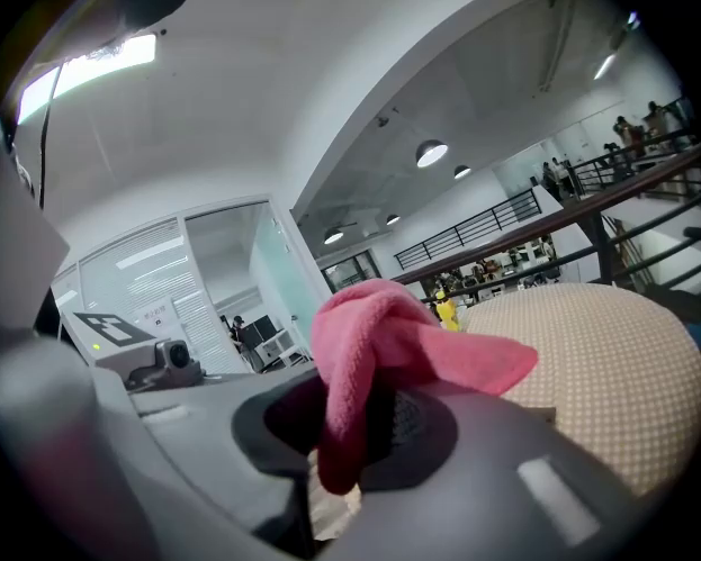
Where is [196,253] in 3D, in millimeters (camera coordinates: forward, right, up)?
(1409, -1629, 278)

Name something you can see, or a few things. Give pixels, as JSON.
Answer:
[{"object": "cloth", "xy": [375, 340]}]

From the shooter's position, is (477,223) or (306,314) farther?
(477,223)

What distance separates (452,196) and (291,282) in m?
7.22

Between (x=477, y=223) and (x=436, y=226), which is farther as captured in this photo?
(x=436, y=226)

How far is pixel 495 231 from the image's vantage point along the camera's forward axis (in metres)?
5.40

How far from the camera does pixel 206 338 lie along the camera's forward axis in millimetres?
1186

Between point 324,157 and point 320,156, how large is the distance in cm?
4.9

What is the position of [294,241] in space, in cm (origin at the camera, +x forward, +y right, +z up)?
(194.6, -67.7, 47.3)

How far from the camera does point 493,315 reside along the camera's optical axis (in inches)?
24.83

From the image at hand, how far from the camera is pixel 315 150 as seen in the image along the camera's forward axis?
141.7cm

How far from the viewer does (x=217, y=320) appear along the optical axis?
127.8 centimetres

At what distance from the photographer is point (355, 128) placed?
116.8 centimetres

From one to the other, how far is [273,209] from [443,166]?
21.480 ft

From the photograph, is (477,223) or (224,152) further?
(477,223)

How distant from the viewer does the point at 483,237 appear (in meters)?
5.83

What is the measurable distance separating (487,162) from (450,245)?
374.7 centimetres

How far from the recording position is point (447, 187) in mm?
5639
